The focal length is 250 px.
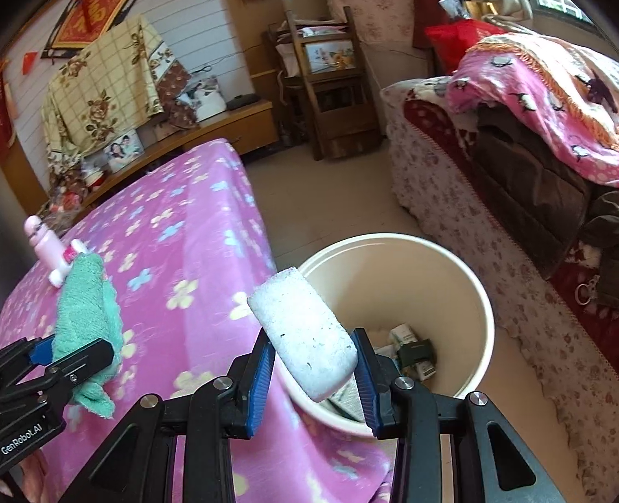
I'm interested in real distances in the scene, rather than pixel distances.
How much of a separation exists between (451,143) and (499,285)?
0.357 meters

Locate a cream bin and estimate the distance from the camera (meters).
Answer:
(448, 276), 0.307 meters

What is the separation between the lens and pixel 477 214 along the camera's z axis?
1.597 feet

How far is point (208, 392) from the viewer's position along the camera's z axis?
6.5cm

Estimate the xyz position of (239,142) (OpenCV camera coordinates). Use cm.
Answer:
(-40.2, -64.2, 133.4)

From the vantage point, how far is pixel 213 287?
0.234 metres

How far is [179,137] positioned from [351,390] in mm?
1493

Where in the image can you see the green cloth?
(84,309)

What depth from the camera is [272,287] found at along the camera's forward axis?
115 millimetres

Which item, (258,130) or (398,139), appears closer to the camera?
(398,139)

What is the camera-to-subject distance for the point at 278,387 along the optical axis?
0.169m

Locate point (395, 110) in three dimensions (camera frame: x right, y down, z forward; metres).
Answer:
(0.257, -0.430, 0.641)

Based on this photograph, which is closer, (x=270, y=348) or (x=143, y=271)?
(x=270, y=348)

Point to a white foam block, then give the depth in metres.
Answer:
[306, 333], 0.100 metres

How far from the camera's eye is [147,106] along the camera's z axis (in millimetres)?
1027

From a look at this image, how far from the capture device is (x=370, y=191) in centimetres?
108.5

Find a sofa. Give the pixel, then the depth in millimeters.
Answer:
(455, 206), 572 millimeters

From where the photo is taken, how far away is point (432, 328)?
0.388 meters

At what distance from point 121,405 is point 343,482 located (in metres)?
0.227

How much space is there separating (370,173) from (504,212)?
90.7 centimetres

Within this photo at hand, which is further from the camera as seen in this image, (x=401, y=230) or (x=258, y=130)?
(x=258, y=130)
